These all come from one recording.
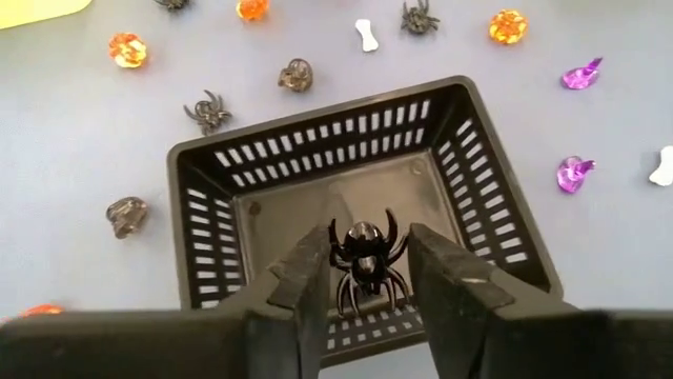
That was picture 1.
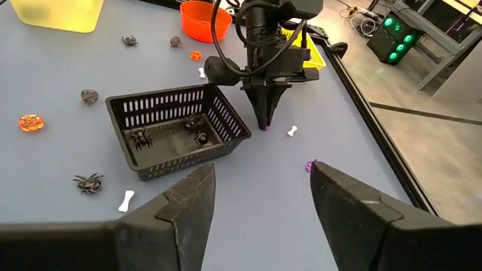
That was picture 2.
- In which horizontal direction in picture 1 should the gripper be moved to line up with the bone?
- Right
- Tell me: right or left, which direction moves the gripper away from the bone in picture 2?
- Right
